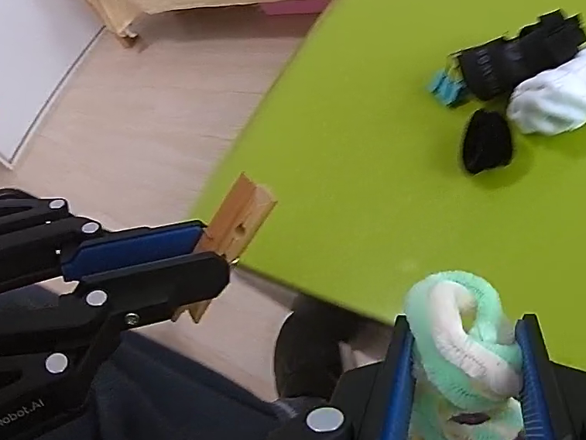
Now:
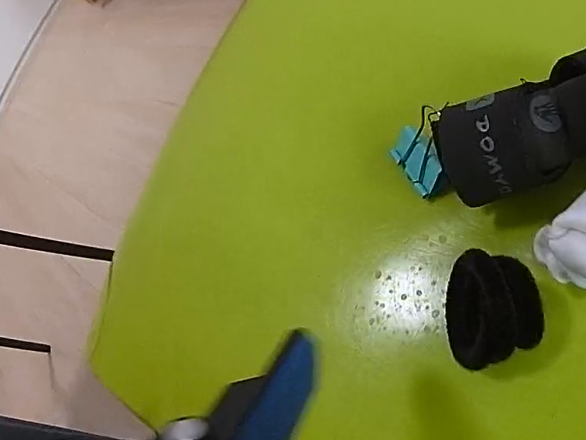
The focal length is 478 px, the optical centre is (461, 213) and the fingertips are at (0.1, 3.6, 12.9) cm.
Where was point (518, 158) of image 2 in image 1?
[501, 74]
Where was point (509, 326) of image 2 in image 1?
[494, 144]
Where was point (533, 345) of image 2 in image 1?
[508, 162]
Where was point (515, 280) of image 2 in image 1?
[498, 120]
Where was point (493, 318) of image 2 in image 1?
[485, 138]
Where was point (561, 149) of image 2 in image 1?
[523, 68]
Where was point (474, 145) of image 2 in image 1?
[478, 63]
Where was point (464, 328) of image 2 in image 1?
[470, 149]
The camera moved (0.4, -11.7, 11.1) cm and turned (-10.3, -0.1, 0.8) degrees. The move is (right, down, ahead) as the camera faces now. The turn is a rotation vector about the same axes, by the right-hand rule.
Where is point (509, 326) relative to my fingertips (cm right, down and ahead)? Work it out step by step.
In image 1: (494, 144)
Lens distortion: small
With the camera's turn undone = (494, 144) rotated by (10.3, 0.1, -0.8) degrees = (495, 52)
Shift in y = 52 - 326 = -274 px
Pixels from centre = 52 - 213 = -161 px
Depth = (focal length * move down - pixels from centre * move ahead) / shift = (478 * (-11.7) - (-161) * 11.1) / (-274) = (-5592.6 - (-1787.1)) / (-274) = -3805.5 / (-274) = 13.9 cm
Right of the camera = (x - centre x) * depth / focal length = (509 - 461) * 13.9 / 478 = 1.4 cm
Down from the camera = (y - centre y) * depth / focal length = (326 - 213) * 13.9 / 478 = 3.3 cm
Offset = (right, down, depth) - fingertips = (1.4, 3.3, 13.9) - (0.1, 3.6, 12.9) = (1.3, -0.3, 1.0) cm
If I closed now, would that point be between the fingertips? maybe
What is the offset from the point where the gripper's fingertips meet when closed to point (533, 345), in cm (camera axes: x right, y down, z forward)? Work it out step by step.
In image 1: (508, 162)
Lens distortion: small
With the camera's turn undone = (508, 162) rotated by (10.3, 0.1, -0.8) degrees = (509, 72)
Shift in y = 72 - 345 = -273 px
Pixels from centre = 72 - 213 = -141 px
Depth = (focal length * move down - pixels from centre * move ahead) / shift = (478 * (-11.7) - (-141) * 11.1) / (-273) = (-5592.6 - (-1565.1)) / (-273) = -4027.5 / (-273) = 14.8 cm
Right of the camera: about 2.3 cm
Down from the camera: about 4.2 cm
Offset = (right, down, depth) - fingertips = (2.3, 4.2, 14.8) - (0.1, 3.6, 12.9) = (2.2, 0.6, 1.9) cm
If I closed now, would that point be between the fingertips? no
